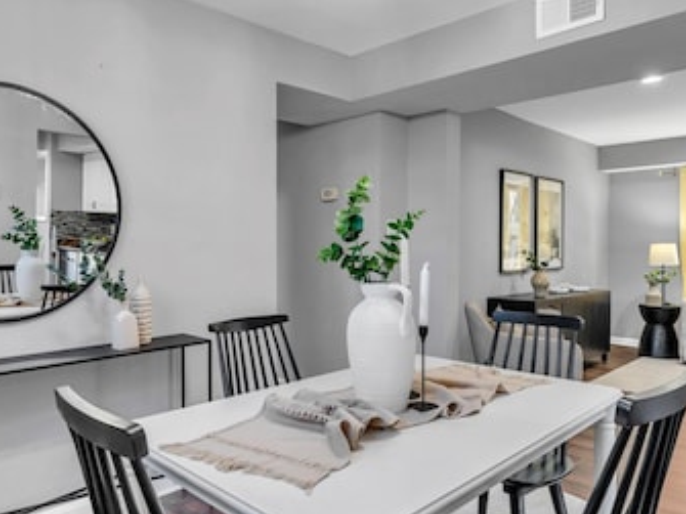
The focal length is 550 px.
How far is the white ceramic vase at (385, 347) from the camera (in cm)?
155.6
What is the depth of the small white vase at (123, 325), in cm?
242.6
